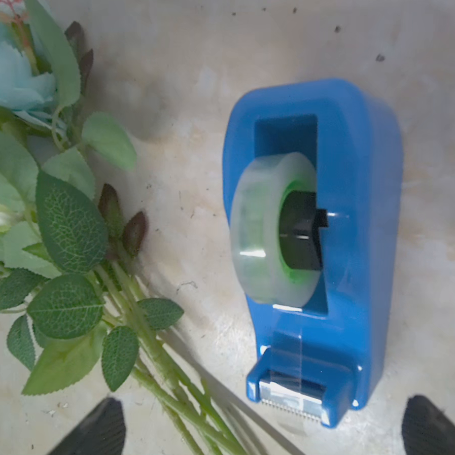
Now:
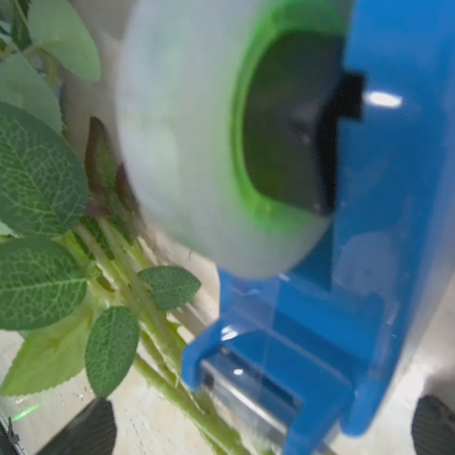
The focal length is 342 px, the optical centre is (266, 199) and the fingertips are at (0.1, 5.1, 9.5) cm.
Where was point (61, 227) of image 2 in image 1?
[88, 267]
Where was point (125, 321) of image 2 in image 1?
[128, 336]
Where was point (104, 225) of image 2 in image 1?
[115, 266]
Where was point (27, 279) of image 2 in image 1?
[68, 303]
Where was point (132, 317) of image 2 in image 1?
[133, 334]
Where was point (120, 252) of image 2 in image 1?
[125, 286]
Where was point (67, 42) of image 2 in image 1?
[109, 143]
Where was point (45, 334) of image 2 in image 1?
[55, 348]
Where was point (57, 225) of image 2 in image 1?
[86, 265]
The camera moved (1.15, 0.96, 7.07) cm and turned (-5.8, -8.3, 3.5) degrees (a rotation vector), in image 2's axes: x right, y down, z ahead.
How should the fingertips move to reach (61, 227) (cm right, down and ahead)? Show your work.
Same point in image 1: (88, 267)
Lens distortion: small
Without the rotation = (88, 267) rotated by (5.8, 8.3, -3.5) degrees = (152, 237)
Disparity in x = 152 - 61 = 91 px
Pixels from centre = 152 - 266 = -114 px
Depth = (focal length · move right - pixels from centre · move ahead) / disparity = (342 · 1.15 - (-114) · 7.07) / 91 = (393.3 - (-805.98)) / 91 = 1199.28 / 91 = 13.2 cm
Right of the camera = (x - centre x) · depth / focal length = (61 - 266) · 13.2 / 342 = -7.9 cm
Down from the camera = (y - centre y) · depth / focal length = (227 - 199) · 13.2 / 342 = 1.1 cm
From the fingertips = (right, down, depth) - fingertips = (-7.9, 1.1, 13.2) - (0.1, 5.1, 9.5) = (-8.0, -4.0, 3.7) cm
Would the fingertips close on that exact spot? no
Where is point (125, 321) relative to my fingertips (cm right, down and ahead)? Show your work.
Same point in image 1: (128, 336)
Lens distortion: small
Without the rotation = (128, 336) rotated by (5.8, 8.3, -3.5) degrees = (193, 298)
Disparity in x = 193 - 125 = 68 px
Pixels from centre = 193 - 266 = -73 px
Depth = (focal length · move right - pixels from centre · move ahead) / disparity = (342 · 1.15 - (-73) · 7.07) / 68 = (393.3 - (-516.11)) / 68 = 909.41 / 68 = 13.4 cm
Right of the camera ≈ -5.5 cm
Down from the camera ≈ 4.4 cm
From the fingertips = (right, down, depth) - fingertips = (-5.5, 4.4, 13.4) - (0.1, 5.1, 9.5) = (-5.6, -0.7, 3.9) cm
Would the fingertips close on that exact spot? no
